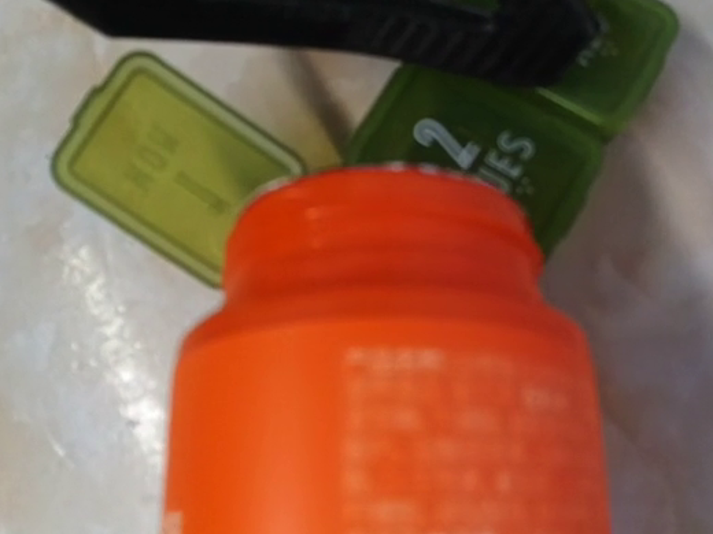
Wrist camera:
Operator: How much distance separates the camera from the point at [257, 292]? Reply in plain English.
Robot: The point at [257, 292] lies at roughly 2.9 inches from the camera.
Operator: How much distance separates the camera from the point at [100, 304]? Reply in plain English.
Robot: The point at [100, 304] lies at roughly 6.0 inches from the camera.
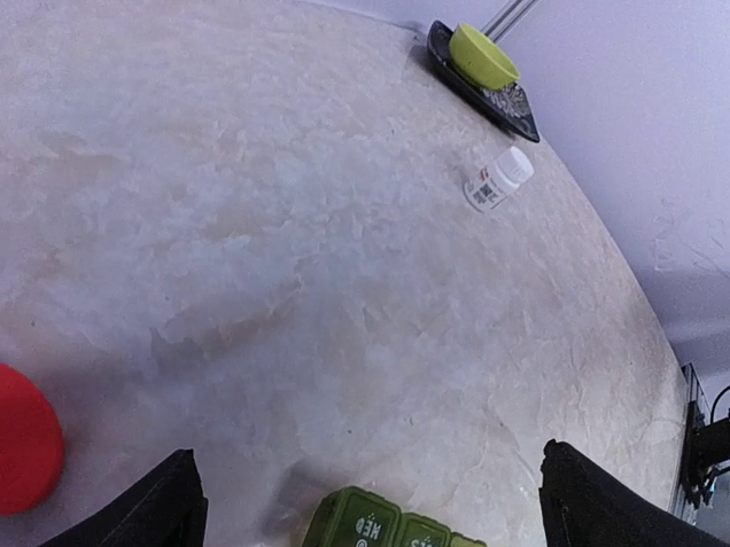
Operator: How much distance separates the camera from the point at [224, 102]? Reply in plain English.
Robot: The point at [224, 102] lies at roughly 9.3 inches from the camera.
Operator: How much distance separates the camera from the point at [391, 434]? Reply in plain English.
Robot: The point at [391, 434] lies at roughly 7.5 inches from the camera.
